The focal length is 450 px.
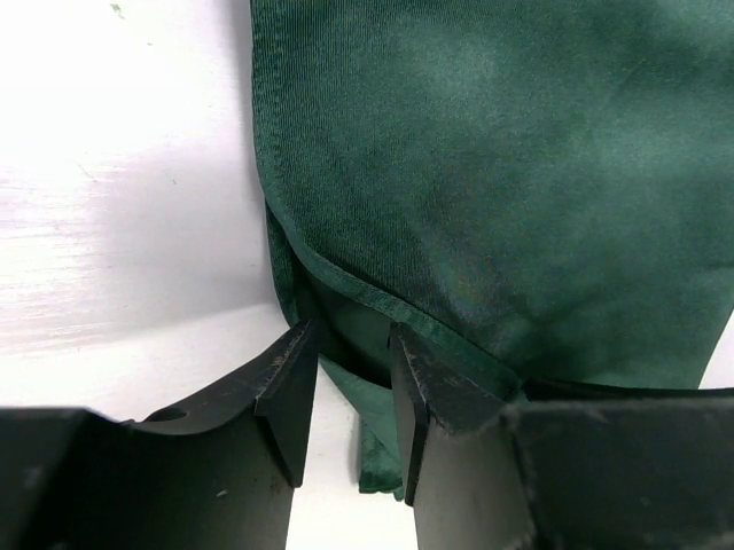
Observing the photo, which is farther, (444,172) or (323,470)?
(323,470)

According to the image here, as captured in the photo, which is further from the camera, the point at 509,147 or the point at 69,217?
the point at 509,147

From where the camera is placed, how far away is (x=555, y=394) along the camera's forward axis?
209mm

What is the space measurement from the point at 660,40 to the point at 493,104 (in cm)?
7.1

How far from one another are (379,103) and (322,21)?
29 mm

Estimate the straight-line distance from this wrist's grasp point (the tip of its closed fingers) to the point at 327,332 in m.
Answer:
0.026

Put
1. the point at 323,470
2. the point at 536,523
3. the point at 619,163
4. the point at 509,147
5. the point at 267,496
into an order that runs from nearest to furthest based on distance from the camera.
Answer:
1. the point at 536,523
2. the point at 267,496
3. the point at 509,147
4. the point at 619,163
5. the point at 323,470

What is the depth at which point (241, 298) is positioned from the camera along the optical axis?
15.7 centimetres

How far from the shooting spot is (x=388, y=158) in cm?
15.1

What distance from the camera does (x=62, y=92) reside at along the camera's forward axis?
0.368ft

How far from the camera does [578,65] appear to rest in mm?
158

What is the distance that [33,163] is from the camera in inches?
4.60

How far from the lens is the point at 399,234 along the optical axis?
6.56 inches

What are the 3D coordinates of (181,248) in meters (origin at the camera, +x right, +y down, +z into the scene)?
(-0.060, -0.011, 0.141)

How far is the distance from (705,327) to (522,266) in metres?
0.147

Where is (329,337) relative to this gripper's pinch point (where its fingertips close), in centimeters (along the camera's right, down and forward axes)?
(-1.0, 0.5, 2.4)

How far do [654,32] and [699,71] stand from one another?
0.033 metres

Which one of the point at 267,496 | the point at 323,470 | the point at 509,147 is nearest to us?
the point at 267,496

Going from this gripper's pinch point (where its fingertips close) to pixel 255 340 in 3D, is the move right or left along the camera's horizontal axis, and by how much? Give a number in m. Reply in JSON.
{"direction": "left", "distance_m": 0.037}

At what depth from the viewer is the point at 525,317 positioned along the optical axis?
0.212 m

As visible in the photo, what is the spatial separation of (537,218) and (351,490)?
6.34 inches

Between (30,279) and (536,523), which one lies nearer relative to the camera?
(536,523)

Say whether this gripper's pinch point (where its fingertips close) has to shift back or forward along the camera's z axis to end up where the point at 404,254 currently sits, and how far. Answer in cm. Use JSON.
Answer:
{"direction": "forward", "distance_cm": 2.2}

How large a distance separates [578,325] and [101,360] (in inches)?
8.29

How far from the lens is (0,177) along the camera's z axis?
0.116m

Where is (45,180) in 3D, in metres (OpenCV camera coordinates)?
(-0.088, -0.027, 0.120)

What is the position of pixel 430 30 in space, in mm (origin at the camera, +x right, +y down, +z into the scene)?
(18, -76, 135)
